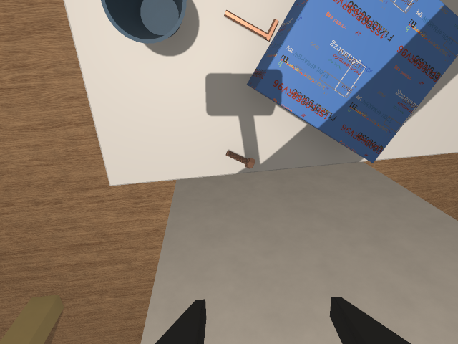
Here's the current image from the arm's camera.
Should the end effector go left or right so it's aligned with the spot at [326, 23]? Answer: Right.
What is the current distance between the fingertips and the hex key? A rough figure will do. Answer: 28 centimetres.
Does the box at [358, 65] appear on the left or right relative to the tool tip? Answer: Right.
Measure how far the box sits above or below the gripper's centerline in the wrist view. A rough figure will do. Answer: 13 centimetres up.
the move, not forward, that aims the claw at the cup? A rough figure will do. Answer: 11 centimetres left, then 18 centimetres up.
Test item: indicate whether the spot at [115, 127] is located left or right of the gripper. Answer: Left.
